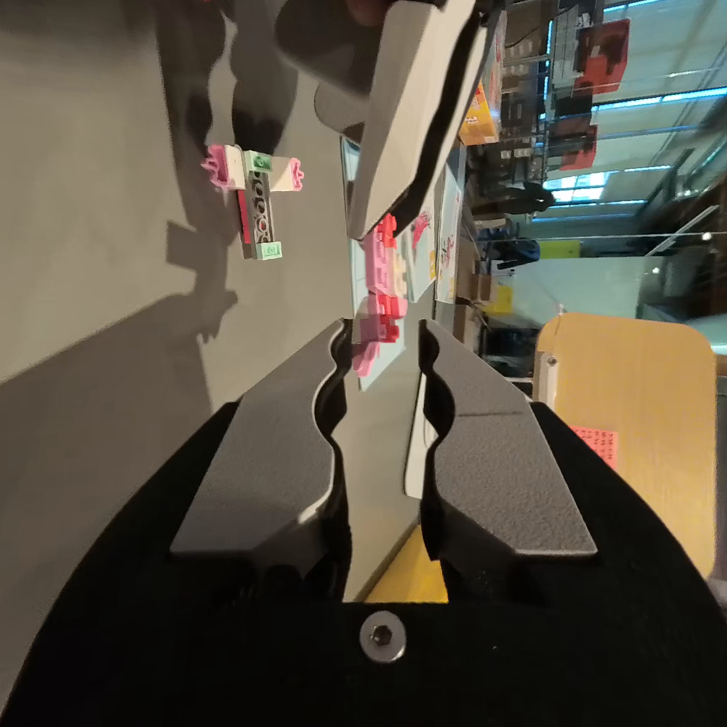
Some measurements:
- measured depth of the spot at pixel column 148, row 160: 6.0in
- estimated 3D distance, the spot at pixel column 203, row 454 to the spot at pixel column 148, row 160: 4.9in
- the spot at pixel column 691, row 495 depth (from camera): 19.3in
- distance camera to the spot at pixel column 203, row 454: 3.3in
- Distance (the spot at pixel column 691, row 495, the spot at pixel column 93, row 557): 25.3in
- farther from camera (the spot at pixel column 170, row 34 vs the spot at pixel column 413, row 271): The spot at pixel column 413, row 271
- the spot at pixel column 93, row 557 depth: 2.6in
